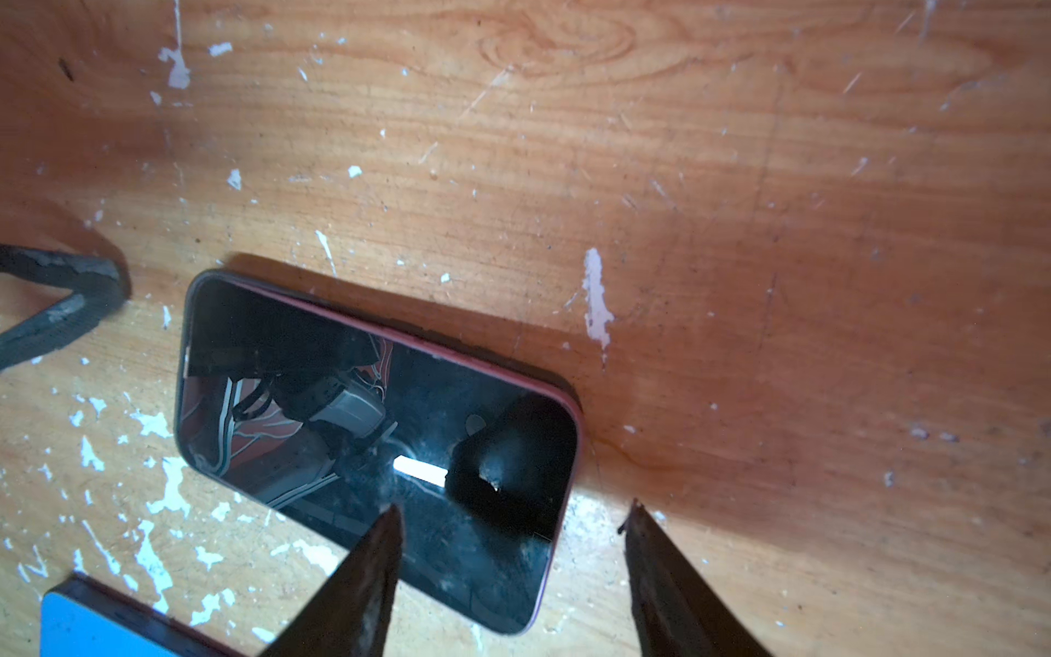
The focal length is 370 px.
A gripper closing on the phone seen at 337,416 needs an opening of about 8 cm.
